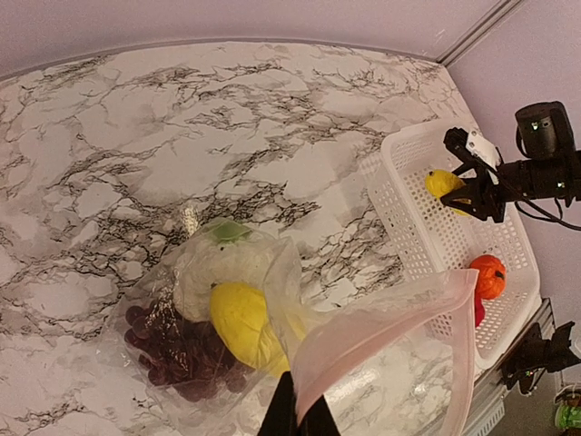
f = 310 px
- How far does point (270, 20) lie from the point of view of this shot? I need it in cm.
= 46.6
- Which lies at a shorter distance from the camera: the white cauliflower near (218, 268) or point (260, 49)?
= white cauliflower near (218, 268)
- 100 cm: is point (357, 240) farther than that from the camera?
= Nope
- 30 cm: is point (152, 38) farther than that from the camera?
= Yep
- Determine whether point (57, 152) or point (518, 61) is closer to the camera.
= point (57, 152)
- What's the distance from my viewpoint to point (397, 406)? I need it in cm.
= 37.7
